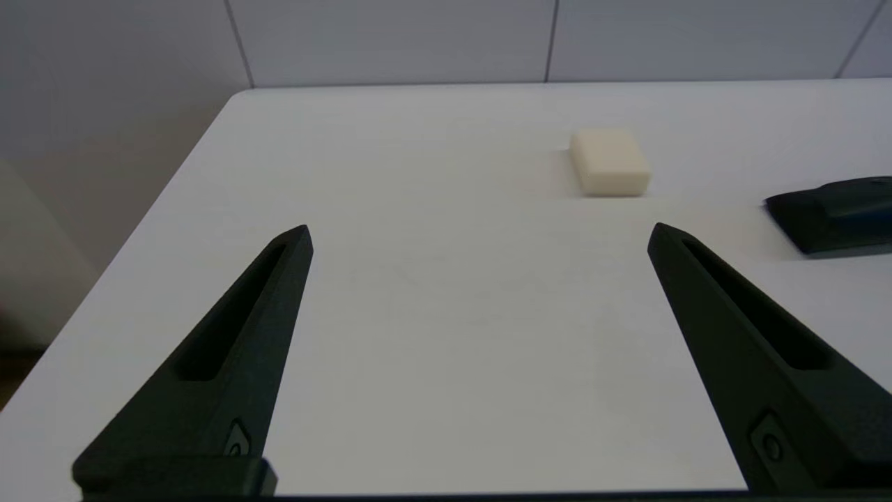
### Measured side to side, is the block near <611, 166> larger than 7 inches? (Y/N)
N

